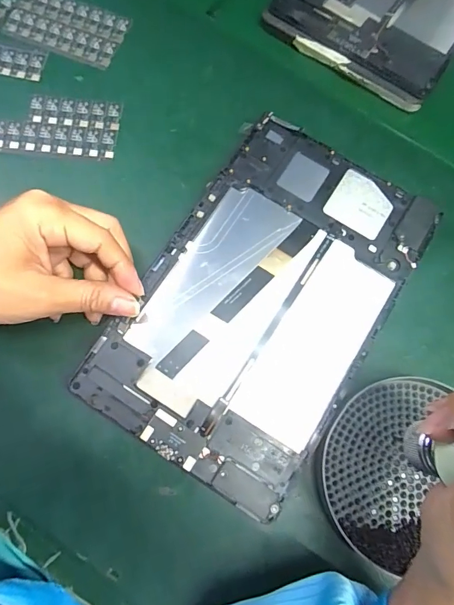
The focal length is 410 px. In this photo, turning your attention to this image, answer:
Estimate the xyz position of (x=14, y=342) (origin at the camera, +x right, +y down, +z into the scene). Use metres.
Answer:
(-0.143, 0.027, 0.272)

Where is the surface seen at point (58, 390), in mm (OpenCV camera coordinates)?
(-111, 58, 267)

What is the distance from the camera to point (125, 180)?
30.5 cm

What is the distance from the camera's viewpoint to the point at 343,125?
1.098 ft

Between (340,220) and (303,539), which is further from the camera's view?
(340,220)

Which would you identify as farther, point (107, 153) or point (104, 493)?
point (107, 153)

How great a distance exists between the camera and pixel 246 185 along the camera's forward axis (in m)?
0.289

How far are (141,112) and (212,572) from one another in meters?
0.328

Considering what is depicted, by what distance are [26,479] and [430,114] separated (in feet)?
1.342

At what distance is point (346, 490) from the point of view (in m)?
0.248

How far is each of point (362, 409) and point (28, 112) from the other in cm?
32.9

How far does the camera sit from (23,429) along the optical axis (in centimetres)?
26.0

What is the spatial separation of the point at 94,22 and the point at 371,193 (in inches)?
10.48

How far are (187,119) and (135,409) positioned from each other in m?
0.224

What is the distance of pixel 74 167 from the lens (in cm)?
30.7

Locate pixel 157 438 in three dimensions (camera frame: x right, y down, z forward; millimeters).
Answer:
(-42, 83, 244)

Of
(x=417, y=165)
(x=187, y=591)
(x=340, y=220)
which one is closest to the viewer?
(x=187, y=591)

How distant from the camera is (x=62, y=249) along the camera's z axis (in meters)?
0.257

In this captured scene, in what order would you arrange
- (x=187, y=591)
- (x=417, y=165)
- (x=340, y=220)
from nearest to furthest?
(x=187, y=591), (x=340, y=220), (x=417, y=165)

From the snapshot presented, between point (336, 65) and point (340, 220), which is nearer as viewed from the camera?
point (340, 220)

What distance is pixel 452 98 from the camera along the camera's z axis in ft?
1.125

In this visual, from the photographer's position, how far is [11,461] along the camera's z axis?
0.254 m

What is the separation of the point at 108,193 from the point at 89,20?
0.158m
